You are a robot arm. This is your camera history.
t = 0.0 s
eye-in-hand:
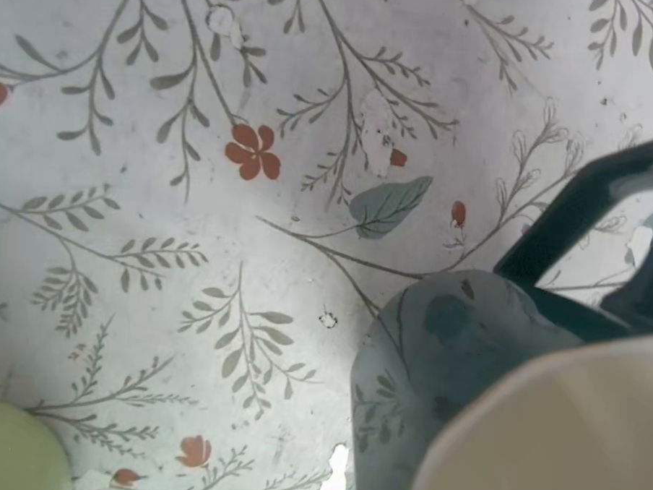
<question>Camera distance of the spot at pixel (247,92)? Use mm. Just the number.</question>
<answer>173</answer>
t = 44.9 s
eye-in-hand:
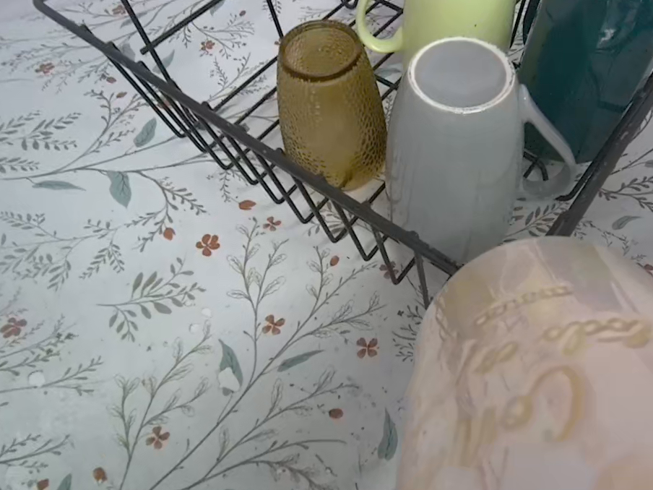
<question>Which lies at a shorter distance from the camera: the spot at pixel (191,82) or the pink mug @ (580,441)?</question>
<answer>pink mug @ (580,441)</answer>
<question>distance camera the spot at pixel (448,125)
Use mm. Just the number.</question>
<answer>220</answer>
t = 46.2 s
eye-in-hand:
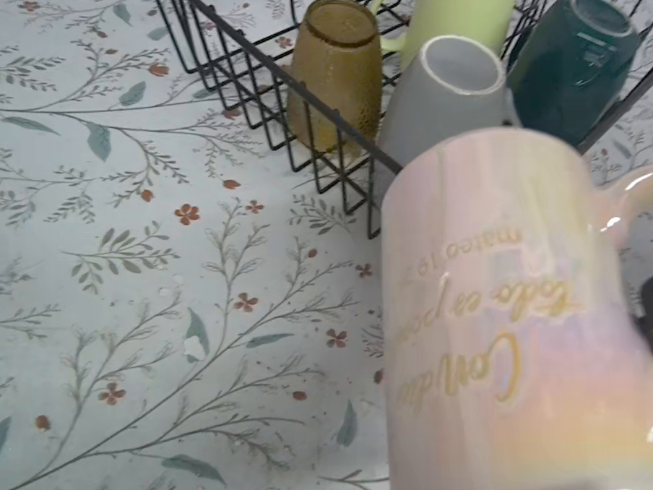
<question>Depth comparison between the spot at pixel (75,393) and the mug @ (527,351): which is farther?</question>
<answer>spot at pixel (75,393)</answer>
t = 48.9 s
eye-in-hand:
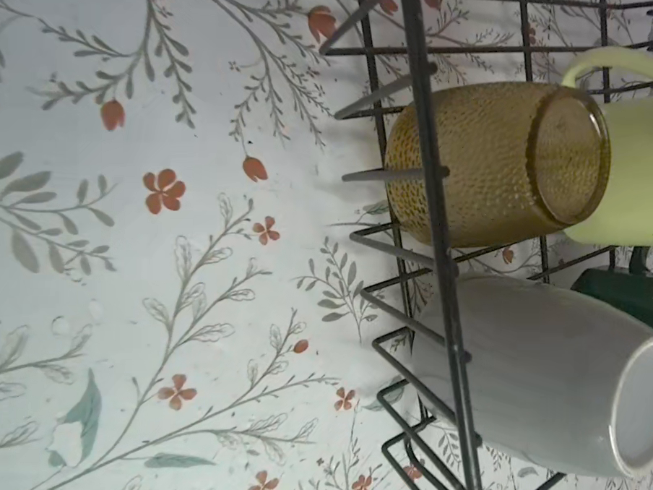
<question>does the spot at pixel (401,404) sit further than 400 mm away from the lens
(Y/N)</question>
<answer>N</answer>
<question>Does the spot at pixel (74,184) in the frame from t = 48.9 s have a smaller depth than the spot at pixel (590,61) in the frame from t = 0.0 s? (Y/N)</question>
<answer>N</answer>
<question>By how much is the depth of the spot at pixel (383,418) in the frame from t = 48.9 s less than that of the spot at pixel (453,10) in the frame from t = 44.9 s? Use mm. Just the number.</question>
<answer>50</answer>
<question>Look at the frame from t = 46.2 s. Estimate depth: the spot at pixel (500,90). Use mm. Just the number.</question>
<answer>265</answer>
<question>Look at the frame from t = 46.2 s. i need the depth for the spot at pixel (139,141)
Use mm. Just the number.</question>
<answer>399</answer>
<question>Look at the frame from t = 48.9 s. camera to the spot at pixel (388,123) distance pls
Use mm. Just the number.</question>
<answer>259</answer>
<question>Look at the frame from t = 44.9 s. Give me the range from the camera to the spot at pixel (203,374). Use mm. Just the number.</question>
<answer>309</answer>
